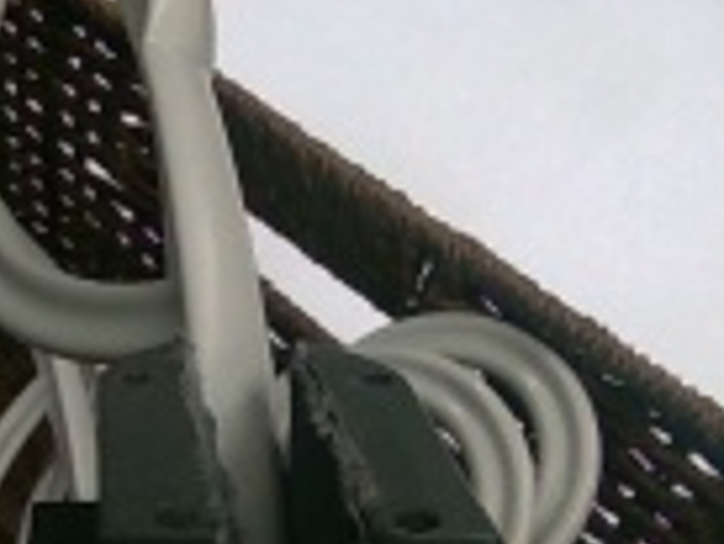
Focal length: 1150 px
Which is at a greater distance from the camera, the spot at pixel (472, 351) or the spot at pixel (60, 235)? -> The spot at pixel (60, 235)
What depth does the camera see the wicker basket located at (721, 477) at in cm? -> 23.1 centimetres
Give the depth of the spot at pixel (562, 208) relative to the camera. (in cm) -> 46.6 centimetres
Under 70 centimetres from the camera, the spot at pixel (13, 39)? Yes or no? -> Yes
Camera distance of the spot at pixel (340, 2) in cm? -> 54.9 centimetres
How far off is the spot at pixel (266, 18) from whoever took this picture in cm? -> 53.1 centimetres
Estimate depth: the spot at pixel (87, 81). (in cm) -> 31.3 centimetres
